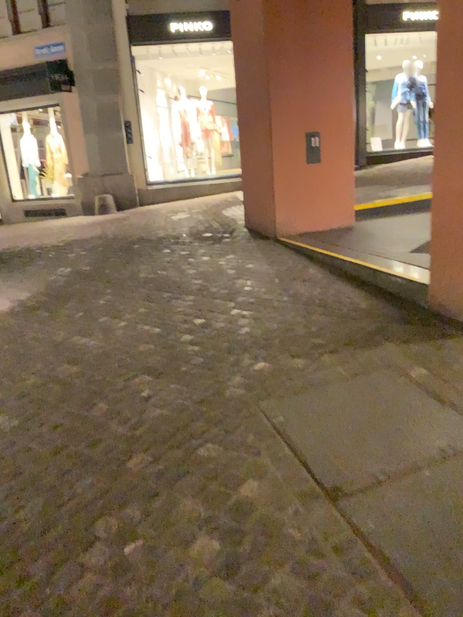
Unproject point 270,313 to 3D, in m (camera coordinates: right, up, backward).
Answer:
(0.27, -0.08, -3.49)

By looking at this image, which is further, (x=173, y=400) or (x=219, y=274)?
(x=219, y=274)

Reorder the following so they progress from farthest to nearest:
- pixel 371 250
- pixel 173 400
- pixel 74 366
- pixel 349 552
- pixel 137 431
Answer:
pixel 371 250, pixel 74 366, pixel 173 400, pixel 137 431, pixel 349 552

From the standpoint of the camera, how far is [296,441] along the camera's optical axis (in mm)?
2139

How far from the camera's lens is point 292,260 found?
15.2 ft

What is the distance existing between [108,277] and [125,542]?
3448mm

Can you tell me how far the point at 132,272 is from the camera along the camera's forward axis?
195 inches

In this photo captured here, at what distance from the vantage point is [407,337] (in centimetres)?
289

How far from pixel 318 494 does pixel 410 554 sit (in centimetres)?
37

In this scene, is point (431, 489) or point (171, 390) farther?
point (171, 390)

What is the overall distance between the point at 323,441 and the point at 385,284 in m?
1.81

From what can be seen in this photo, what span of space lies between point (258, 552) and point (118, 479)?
705 millimetres

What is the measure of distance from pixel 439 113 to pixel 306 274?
1.67 metres

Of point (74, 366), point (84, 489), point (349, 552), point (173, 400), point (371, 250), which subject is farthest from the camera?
point (371, 250)

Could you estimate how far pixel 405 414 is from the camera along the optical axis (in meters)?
2.20

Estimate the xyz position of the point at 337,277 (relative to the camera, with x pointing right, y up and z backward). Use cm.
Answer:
(84, 19, -402)

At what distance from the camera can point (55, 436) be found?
2.45 m

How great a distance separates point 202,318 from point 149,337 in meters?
0.40

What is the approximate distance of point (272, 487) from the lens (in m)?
1.90

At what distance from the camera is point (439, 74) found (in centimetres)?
278

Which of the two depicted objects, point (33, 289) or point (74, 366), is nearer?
point (74, 366)

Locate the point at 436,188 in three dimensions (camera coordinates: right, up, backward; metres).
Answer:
(1.17, 0.65, -2.93)

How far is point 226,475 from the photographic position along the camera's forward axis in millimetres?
2004
